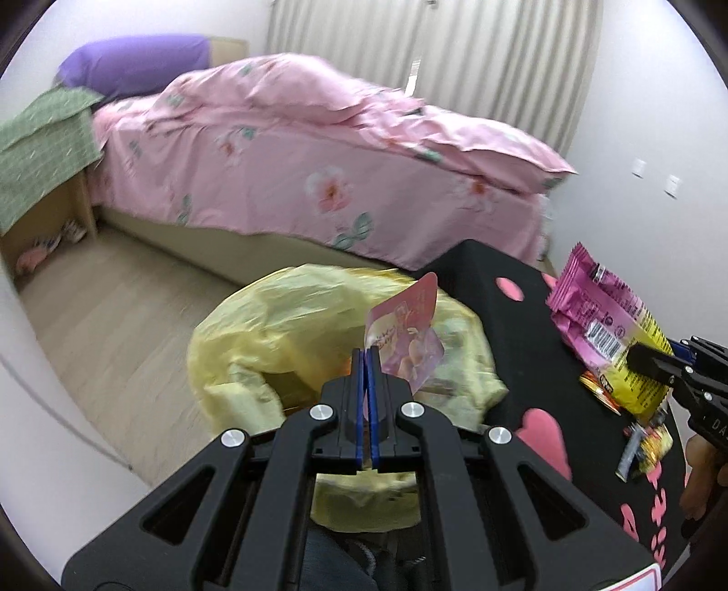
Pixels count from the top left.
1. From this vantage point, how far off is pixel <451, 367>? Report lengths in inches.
~9.3 in.
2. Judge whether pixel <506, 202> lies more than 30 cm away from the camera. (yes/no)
Yes.
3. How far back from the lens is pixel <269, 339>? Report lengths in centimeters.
~20.5 cm.
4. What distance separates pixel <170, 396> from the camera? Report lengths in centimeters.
~58.1 cm.
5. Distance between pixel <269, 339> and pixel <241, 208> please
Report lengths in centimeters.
~60.0 cm.
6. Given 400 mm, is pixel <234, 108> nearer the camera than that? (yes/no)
No.
